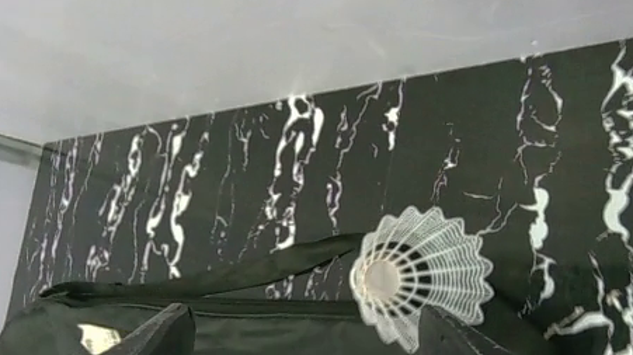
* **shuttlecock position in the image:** [423, 274]
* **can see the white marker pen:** no
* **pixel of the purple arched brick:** purple arched brick not visible
